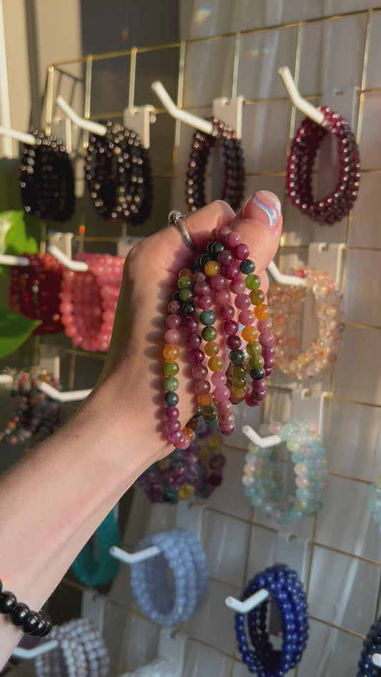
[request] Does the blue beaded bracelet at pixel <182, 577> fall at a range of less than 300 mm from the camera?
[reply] no
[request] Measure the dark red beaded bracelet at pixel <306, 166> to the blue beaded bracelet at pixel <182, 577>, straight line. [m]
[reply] About 0.290 m, straight-line.
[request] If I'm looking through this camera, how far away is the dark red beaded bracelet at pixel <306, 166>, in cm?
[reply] I'd estimate 54.8 cm.
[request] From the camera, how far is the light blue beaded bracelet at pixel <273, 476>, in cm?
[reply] I'd estimate 57.2 cm.
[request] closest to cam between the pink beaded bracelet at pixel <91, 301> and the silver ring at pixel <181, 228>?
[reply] The closer one is the silver ring.
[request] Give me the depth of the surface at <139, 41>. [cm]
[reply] Close to 68.1 cm.
